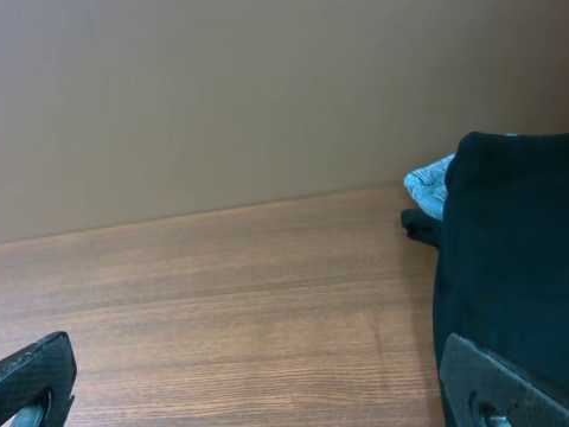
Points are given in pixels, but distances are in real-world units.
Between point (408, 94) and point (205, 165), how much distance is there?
0.320 m

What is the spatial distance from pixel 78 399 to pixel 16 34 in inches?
18.92

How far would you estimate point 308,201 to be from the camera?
0.624 metres

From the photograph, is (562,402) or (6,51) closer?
(562,402)

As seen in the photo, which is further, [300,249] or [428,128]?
[428,128]

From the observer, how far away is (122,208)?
637 mm

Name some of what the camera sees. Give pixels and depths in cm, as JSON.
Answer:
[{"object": "denim", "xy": [429, 179], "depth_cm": 55.2}, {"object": "black garment", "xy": [543, 237], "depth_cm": 37.0}]

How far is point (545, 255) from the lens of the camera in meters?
0.352

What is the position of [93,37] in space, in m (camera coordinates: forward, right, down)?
(0.509, -0.262, -0.241)

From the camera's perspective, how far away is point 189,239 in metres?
0.572

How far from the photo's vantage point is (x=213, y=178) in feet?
2.017

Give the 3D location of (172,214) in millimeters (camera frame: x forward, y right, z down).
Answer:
(644, -190, 1)

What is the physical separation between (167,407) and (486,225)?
343 mm

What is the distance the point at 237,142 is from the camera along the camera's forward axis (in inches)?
23.10

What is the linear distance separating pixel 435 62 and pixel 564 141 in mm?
189

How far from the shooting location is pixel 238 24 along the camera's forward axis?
1.665 feet

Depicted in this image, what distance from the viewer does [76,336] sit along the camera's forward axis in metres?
0.408

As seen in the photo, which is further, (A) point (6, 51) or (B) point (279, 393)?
(A) point (6, 51)
